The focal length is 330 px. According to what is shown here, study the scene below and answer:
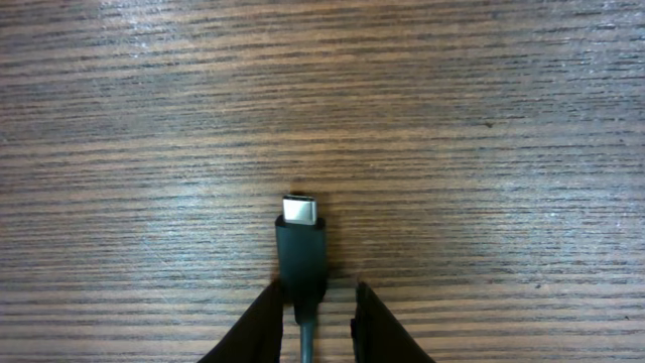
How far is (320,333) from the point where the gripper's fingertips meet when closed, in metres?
0.01

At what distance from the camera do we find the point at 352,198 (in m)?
0.08

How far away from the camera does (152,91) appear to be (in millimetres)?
69

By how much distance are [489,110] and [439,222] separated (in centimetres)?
2.9

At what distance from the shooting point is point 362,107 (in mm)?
69

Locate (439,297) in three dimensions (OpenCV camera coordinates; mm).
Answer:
(34, 33, 92)

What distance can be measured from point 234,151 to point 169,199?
0.02 meters

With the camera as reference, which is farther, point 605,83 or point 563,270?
point 563,270

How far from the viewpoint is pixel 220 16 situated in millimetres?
62

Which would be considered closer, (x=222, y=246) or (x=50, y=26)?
(x=50, y=26)

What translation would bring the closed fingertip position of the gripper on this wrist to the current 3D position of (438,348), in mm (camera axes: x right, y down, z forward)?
(38, 18, 7)

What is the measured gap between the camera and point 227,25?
0.205 feet

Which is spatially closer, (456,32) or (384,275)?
(456,32)

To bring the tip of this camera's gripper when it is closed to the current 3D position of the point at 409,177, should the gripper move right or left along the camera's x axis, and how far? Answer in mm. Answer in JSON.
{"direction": "right", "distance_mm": 21}

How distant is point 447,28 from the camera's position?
61 mm

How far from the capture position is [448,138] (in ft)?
0.23

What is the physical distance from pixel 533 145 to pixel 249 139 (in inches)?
2.45

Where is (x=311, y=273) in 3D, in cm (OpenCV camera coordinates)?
(-0.2, 2.4, 8.5)

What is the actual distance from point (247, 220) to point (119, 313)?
57 millimetres

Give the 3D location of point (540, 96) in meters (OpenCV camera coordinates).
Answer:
(0.045, -0.017, 0.066)

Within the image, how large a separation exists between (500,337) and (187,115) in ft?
0.35

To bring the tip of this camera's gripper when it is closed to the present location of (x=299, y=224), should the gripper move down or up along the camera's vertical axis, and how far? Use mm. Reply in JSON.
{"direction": "up", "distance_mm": 24}

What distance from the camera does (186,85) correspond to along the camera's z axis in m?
0.07

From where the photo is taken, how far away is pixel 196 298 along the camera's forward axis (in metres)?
0.10
